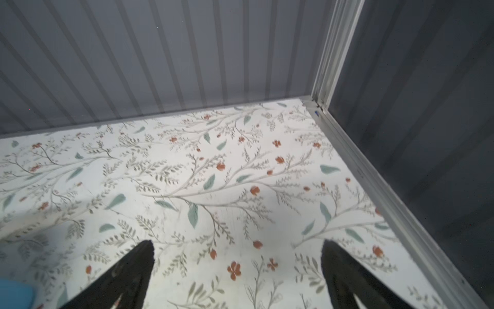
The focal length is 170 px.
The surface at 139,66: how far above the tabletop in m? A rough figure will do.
It's 0.10 m up.
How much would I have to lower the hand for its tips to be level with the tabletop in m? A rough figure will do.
The tips are 0.14 m up.
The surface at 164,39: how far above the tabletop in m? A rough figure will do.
Its height is 0.14 m.
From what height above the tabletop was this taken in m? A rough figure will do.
It's 0.24 m up.
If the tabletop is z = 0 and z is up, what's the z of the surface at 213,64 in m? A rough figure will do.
Its height is 0.08 m.
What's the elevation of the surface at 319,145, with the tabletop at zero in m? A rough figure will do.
It's 0.00 m up.
